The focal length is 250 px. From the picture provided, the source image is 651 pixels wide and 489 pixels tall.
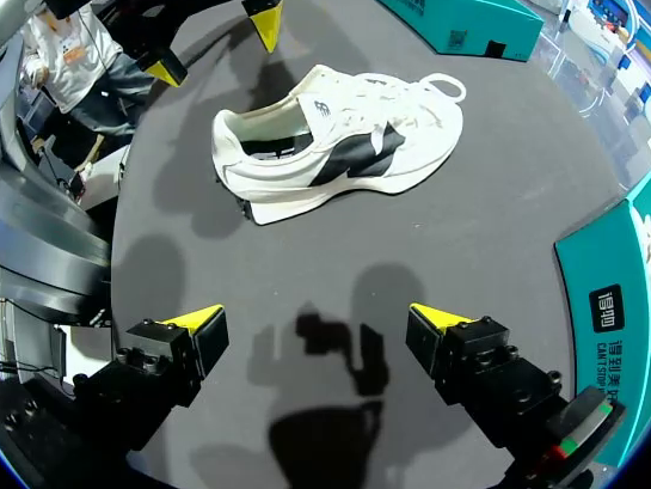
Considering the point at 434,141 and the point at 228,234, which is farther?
the point at 228,234

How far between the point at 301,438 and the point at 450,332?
22.9 centimetres

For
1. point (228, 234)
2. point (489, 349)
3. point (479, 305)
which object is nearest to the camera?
point (489, 349)

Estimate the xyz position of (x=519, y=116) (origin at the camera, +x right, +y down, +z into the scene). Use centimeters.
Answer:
(34.2, -20.8, 30.1)

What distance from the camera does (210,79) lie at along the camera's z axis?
1.223ft

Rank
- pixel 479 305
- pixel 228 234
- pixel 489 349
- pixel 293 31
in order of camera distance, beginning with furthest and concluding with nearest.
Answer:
1. pixel 293 31
2. pixel 228 234
3. pixel 479 305
4. pixel 489 349

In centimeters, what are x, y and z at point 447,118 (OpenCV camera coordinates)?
(14.1, -13.8, 23.8)

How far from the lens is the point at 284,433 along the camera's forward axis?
210mm

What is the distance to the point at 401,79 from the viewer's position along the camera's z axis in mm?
333

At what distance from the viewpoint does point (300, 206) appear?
0.885ft

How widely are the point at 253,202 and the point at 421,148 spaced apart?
18.5 centimetres

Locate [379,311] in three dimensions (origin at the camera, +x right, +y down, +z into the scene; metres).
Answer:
(0.054, 0.067, 0.243)

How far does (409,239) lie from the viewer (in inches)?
10.28

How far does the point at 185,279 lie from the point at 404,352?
254 millimetres

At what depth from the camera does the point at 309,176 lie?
22.1 centimetres

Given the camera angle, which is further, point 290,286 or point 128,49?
point 290,286

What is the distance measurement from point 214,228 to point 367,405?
10.24 inches

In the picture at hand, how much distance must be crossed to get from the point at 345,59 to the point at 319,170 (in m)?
0.30

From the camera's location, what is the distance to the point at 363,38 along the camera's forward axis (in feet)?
1.24

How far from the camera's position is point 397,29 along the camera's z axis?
0.39m

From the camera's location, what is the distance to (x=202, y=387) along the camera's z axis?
0.23 meters

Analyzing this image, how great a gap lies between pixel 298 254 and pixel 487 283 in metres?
0.21

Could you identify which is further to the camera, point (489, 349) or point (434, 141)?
point (434, 141)
